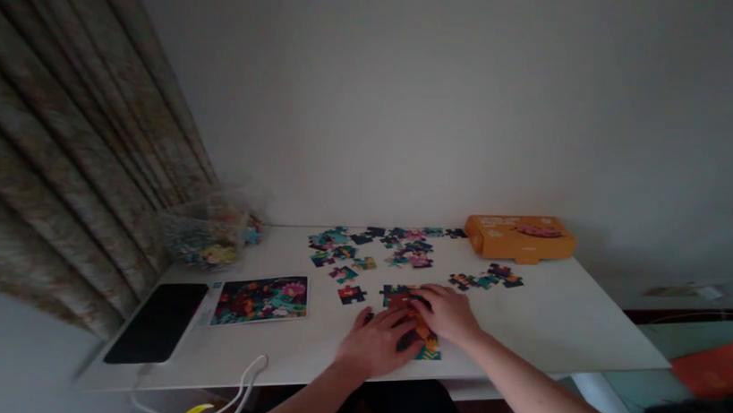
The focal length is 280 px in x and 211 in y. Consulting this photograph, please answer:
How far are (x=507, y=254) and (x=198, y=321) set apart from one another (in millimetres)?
636

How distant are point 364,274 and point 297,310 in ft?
0.526

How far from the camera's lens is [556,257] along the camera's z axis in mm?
602

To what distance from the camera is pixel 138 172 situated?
1.672 feet

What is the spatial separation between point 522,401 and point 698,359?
73.1 centimetres

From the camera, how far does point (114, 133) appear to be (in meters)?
0.467

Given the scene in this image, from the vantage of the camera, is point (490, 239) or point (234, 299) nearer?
point (234, 299)

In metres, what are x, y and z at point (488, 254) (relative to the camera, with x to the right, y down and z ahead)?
(0.280, 0.146, 0.603)

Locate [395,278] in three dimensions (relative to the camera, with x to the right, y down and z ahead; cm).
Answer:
(6.1, 19.8, 54.5)

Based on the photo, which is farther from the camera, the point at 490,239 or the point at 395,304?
the point at 490,239

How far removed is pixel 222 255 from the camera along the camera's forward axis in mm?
556

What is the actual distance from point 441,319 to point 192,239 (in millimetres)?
475

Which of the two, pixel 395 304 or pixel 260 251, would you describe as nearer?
pixel 395 304

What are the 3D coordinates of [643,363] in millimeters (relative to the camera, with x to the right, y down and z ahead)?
(476, 352, 377)

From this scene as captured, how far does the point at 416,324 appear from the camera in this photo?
0.432m

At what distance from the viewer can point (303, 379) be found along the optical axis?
0.339 metres

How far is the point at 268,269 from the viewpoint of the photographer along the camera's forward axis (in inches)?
22.26

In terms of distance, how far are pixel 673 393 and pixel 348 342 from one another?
82.5 cm

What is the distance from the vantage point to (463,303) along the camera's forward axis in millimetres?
444

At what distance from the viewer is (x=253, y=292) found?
1.668 feet

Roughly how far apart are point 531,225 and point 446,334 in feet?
1.430
